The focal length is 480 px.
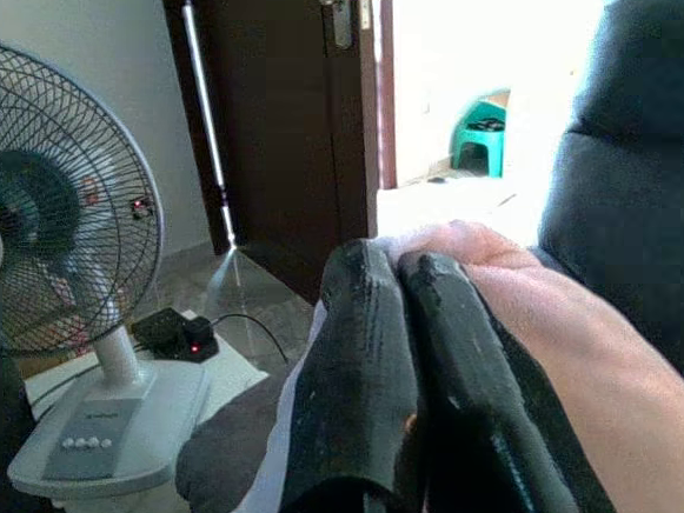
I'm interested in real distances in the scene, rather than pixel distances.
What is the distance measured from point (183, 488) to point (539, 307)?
430mm

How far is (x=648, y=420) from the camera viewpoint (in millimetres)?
91

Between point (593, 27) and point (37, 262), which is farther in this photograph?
point (593, 27)

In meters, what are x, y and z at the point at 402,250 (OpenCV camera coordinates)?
(0.013, -0.001, 0.104)

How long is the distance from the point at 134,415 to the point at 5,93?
1.693 feet

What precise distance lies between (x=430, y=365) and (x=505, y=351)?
10 millimetres

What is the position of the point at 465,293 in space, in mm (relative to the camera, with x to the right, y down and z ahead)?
(19, 6, 75)

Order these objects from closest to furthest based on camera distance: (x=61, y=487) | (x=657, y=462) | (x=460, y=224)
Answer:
1. (x=657, y=462)
2. (x=460, y=224)
3. (x=61, y=487)

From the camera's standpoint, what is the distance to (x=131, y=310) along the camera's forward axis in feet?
1.79

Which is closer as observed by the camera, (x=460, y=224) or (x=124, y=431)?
(x=460, y=224)

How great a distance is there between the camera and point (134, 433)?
73.1cm

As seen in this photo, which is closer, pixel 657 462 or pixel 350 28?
pixel 657 462

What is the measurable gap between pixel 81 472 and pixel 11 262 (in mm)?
346

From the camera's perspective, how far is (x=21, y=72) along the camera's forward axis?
1.423 ft

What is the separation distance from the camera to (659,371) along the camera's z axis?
9.9 centimetres

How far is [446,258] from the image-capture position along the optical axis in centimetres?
9.1

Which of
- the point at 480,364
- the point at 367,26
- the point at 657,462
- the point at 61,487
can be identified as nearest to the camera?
the point at 480,364

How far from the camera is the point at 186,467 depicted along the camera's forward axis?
0.45 m

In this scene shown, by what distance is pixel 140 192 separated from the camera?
48.4 cm

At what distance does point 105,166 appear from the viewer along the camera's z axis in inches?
18.65

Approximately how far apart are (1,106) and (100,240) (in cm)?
15.4

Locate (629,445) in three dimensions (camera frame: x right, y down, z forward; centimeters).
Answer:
(5.4, 3.6, 9.0)
